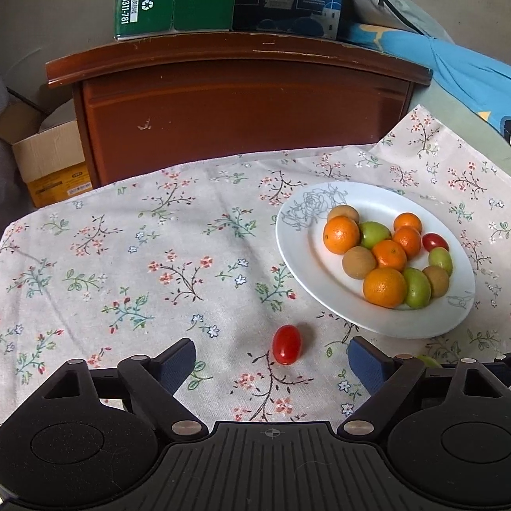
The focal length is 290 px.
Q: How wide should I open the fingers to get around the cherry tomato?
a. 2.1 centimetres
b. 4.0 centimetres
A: a. 2.1 centimetres
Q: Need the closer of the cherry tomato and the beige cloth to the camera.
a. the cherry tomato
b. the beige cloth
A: a. the cherry tomato
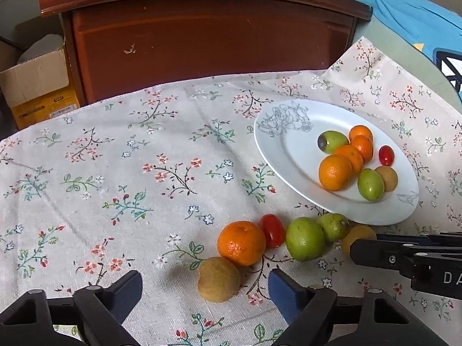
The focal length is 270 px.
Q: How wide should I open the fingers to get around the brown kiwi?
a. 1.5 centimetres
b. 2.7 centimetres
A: b. 2.7 centimetres
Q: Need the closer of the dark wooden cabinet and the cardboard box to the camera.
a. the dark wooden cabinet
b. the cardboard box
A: a. the dark wooden cabinet
